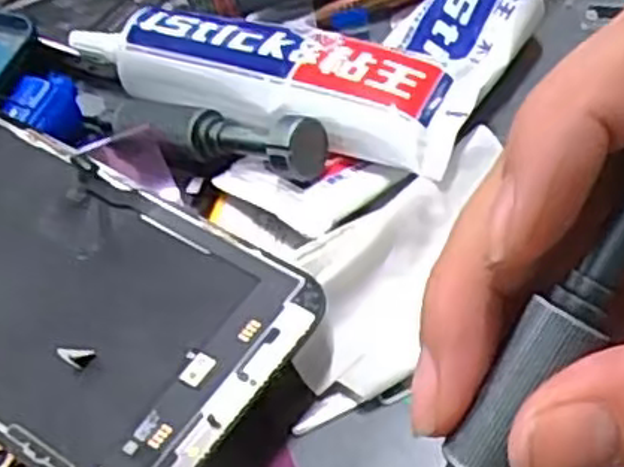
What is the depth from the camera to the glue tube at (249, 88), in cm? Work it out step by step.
Edge pixels: (73, 31), (456, 139)
Actual size across the line of sight: about 11.9 cm
Apparent size = sqrt((456 - 73)^2 + (139 - 31)^2) = 398 px
Focal length: about 900 px
Depth = focal length * actual size / apparent size = 900 * 11.9 / 398 = 26.9 cm
